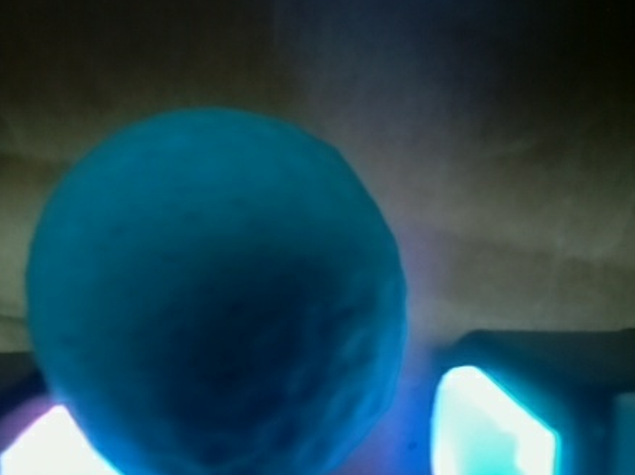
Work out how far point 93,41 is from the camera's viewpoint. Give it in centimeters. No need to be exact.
7 centimeters
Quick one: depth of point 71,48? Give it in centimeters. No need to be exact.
7 centimeters
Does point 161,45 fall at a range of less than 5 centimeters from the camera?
No
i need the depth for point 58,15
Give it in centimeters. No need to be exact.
7 centimeters
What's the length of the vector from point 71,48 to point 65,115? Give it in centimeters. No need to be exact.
1 centimeter
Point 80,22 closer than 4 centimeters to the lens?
No
